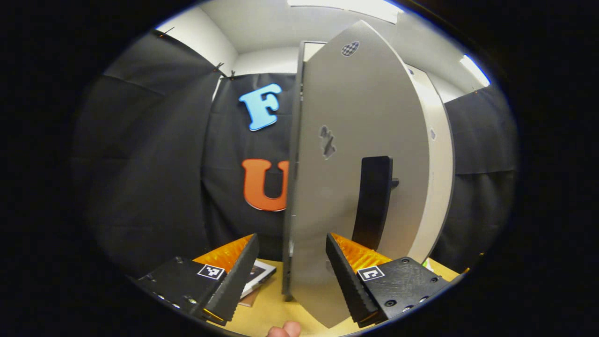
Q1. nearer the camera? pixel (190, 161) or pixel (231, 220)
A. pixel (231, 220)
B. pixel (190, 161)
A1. B

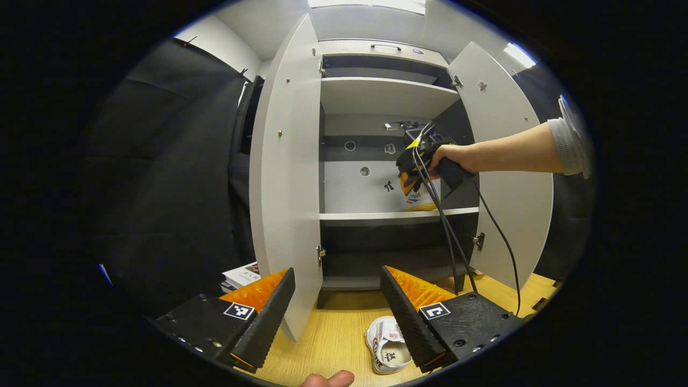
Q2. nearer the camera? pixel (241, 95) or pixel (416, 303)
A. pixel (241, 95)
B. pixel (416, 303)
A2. B

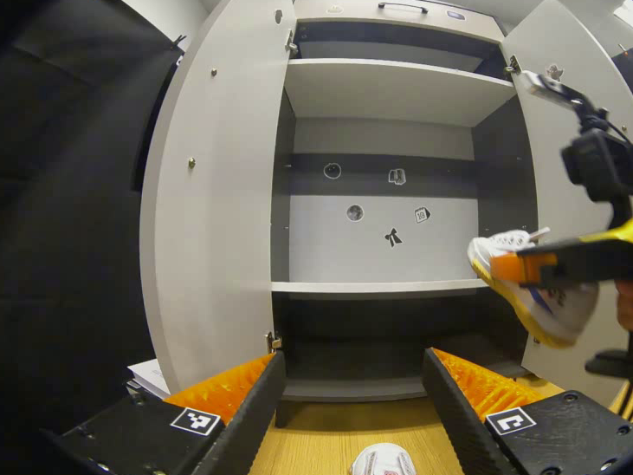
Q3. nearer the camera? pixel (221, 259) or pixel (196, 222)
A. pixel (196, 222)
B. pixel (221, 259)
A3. A

